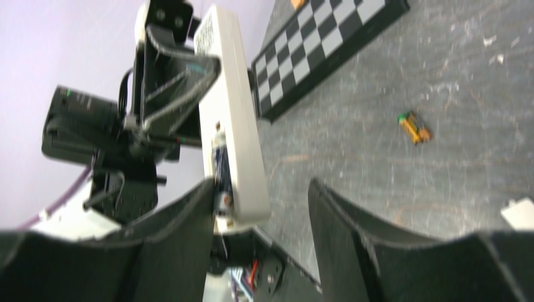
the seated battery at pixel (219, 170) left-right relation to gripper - left
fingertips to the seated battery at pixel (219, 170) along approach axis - 5 mm
